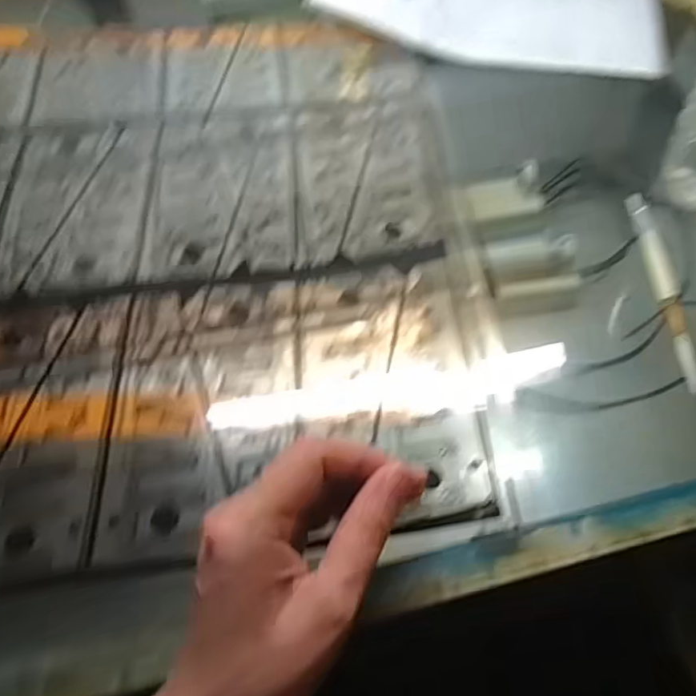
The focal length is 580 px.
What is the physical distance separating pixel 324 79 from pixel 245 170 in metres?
0.117

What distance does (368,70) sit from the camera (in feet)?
1.567

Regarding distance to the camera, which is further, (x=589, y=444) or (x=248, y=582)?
(x=589, y=444)

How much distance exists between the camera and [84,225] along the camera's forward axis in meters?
0.421

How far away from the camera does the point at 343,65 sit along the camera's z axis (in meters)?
0.485

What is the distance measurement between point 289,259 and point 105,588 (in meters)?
0.200

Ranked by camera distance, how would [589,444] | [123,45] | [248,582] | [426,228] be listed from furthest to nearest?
[123,45] > [589,444] > [426,228] > [248,582]

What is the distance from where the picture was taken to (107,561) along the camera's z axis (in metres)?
0.304

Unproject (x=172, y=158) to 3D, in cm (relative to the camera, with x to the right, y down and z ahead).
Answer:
(-12.4, -13.9, 44.5)

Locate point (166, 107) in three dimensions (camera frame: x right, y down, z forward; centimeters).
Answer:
(-13.8, -18.9, 47.7)

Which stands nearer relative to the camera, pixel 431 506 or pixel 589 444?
pixel 431 506

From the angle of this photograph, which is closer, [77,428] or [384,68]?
[77,428]

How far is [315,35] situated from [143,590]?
1.458ft

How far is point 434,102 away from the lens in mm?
439

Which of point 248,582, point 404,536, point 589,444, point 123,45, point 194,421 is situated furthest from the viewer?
point 123,45

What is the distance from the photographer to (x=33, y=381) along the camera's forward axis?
35.8 cm

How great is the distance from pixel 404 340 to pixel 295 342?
63 millimetres

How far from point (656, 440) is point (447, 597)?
0.978ft

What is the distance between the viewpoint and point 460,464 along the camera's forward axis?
0.295 m

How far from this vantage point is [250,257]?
38.7cm

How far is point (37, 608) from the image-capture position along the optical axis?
0.975 feet

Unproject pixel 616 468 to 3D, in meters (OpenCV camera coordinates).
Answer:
(0.228, 0.103, 0.471)

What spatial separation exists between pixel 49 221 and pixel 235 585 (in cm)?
31.2
